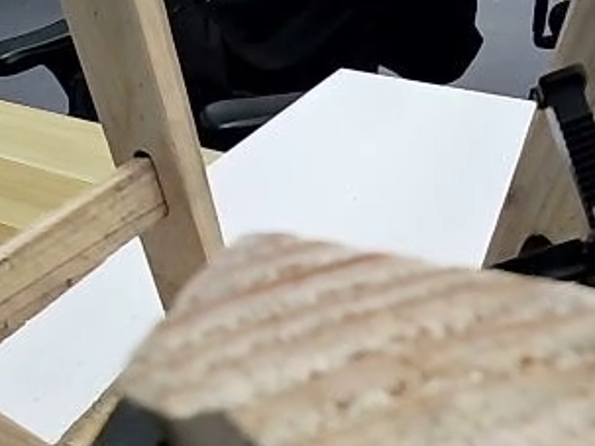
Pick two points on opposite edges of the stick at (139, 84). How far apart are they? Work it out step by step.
Physical span ≈ 3.1 cm
Opposite edges: (94, 98), (179, 72)
Span in pixels = √((179 − 94)² + (98 − 72)²) = 89 px
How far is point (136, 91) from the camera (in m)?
0.195
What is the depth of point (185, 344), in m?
0.067
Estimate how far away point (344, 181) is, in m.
0.476
